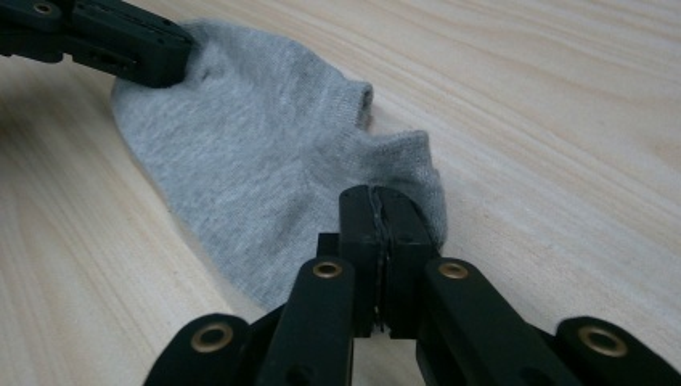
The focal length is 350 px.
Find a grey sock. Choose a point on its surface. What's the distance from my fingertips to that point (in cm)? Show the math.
Where the fingertips would meet: at (367, 219), depth ≈ 11.2 cm
Grey sock: at (251, 143), depth ≈ 13.5 cm
Ahead = object depth - fingertip depth = 13.5 - 11.2 = 2.3 cm
Right of the fingertips ≈ -4.3 cm
Down from the fingertips ≈ -2.8 cm
Straight-line distance = √(ahead² + right² + down²) = √(2.3² + (-4.3)² + (-2.8)²) = 5.6 cm
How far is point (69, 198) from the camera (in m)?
0.15
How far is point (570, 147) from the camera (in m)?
0.12
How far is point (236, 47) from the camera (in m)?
0.15
